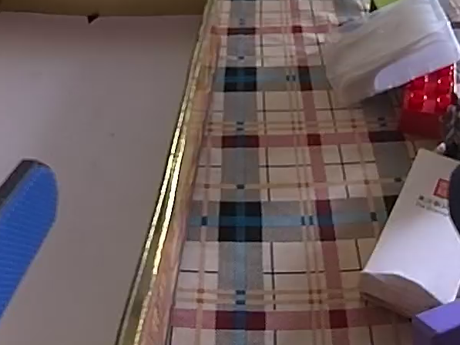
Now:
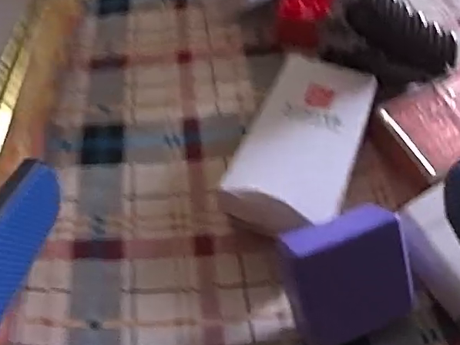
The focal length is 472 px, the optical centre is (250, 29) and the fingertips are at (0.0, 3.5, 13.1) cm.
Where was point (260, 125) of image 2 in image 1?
[396, 214]
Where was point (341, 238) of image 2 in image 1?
out of view
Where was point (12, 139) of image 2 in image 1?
[172, 222]
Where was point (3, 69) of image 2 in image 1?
[172, 159]
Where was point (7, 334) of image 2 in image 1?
out of view
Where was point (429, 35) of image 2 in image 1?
out of view
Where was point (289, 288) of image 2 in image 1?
out of view
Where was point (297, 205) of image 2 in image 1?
[431, 289]
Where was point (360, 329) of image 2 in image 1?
out of view
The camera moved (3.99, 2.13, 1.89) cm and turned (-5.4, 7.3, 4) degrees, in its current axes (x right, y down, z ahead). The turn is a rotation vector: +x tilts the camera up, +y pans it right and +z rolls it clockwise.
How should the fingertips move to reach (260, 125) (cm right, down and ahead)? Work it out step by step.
In image 1: (396, 214)
Lens distortion: too large to triangulate
Depth by eye ~ 18.0 cm
Right of the camera = (x - centre x) * depth / focal length = (260 - 250) * 18.0 / 472 = 0.4 cm
Down from the camera = (y - centre y) * depth / focal length = (125 - 29) * 18.0 / 472 = 3.7 cm
Offset = (right, down, depth) - fingertips = (0.4, 3.7, 18.0) - (0.0, 3.5, 13.1) = (0.4, 0.2, 4.9) cm
Is that point where the fingertips would close? no
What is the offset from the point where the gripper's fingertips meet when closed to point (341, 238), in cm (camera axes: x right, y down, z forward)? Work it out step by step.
In image 1: out of view, so can't triangulate
Depth by eye ~ 12.4 cm
Right of the camera ~ 2.6 cm
Down from the camera ~ 6.0 cm
Offset = (right, down, depth) - fingertips = (2.6, 6.0, 12.4) - (0.0, 3.5, 13.1) = (2.6, 2.5, -0.7) cm
Is that point where the fingertips would close? no
